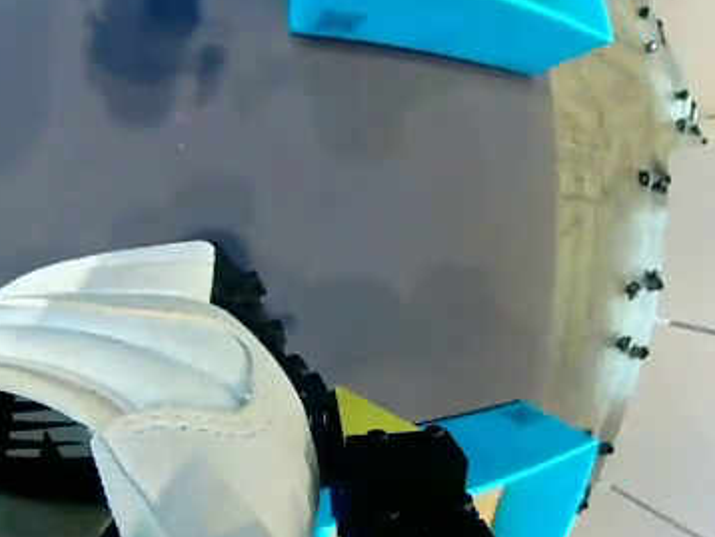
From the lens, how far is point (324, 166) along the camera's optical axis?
1.253 ft

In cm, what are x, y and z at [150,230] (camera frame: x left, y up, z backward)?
(18.0, 3.2, -33.6)

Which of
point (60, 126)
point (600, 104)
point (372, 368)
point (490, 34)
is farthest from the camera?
point (600, 104)

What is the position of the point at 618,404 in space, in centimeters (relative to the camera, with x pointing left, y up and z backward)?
(-136.3, -71.4, -179.7)

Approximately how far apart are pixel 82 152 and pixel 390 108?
298mm

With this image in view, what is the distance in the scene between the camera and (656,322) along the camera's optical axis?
1693mm

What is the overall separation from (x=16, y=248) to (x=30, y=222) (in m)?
0.029

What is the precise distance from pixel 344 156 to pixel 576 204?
1470 mm

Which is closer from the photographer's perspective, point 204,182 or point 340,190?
point 204,182

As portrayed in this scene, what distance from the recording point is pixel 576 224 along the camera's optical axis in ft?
5.072

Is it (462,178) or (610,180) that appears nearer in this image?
(462,178)

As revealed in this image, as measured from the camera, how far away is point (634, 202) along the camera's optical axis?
1695 mm

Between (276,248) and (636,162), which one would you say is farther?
(636,162)

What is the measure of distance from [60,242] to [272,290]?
0.203 meters

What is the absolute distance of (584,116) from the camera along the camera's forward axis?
1.522m

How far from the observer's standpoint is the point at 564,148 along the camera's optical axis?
148.6 centimetres

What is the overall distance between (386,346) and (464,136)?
0.772 ft

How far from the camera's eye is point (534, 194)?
0.472 metres

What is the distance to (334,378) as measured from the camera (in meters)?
0.409

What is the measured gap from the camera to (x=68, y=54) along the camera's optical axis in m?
0.286

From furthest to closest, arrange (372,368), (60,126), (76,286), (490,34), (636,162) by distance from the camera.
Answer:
(636,162) > (372,368) > (490,34) > (60,126) > (76,286)

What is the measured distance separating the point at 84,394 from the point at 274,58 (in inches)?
14.33

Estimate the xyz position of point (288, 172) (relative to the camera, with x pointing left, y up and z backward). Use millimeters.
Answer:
(62, 87, -371)
